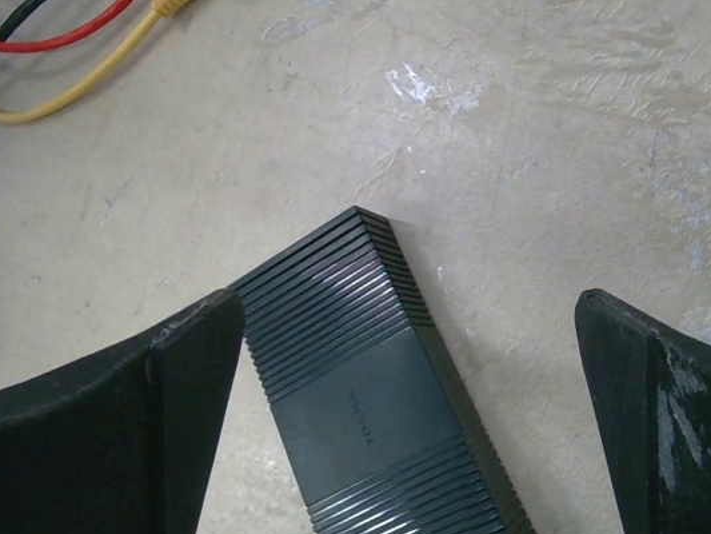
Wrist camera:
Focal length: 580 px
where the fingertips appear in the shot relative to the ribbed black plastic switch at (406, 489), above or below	above
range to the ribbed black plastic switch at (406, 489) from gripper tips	7.0 centimetres
